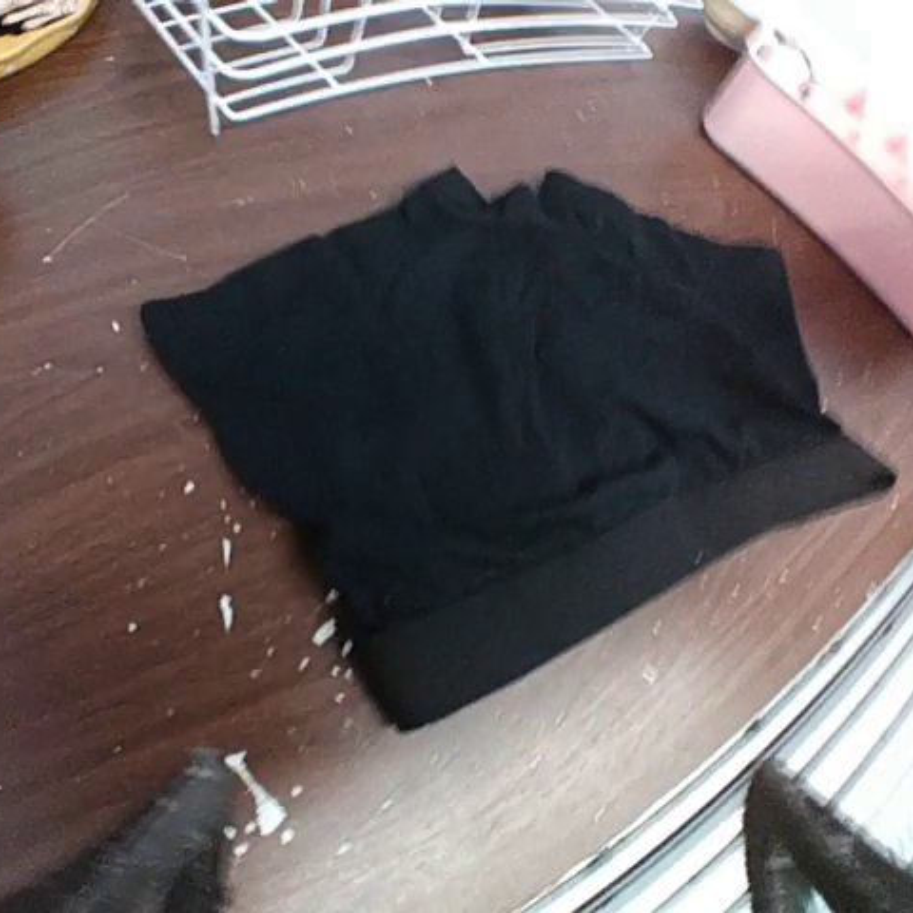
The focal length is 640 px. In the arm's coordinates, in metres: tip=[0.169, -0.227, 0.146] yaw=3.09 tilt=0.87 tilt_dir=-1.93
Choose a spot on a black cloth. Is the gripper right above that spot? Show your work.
Black cloth: pixel (518, 407)
Spot straight below the gripper: (357, 751)
Offset right in the picture: about 0.063 m
Offset up in the picture: about 0.147 m
Picture right, in the arm's axes = (cos(yaw), sin(yaw)) = (cos(3.09), sin(3.09)) = (-0.999, 0.052)
Picture up, in the arm's axes = (-sin(yaw), cos(yaw)) = (-0.052, -0.999)
Move = offset right * picture right + offset up * picture up = 0.063 * (-0.999, 0.052) + 0.147 * (-0.052, -0.999) = (-0.071, -0.144) m
Target = tip + move = (0.169, -0.227) + (-0.071, -0.144) = (0.098, -0.371) m
Length of the move = sqrt((-0.071)^2 + (-0.144)^2) = 0.161 m
Lined up (within 0.02 m)? 0.161 >= 0.02, so no
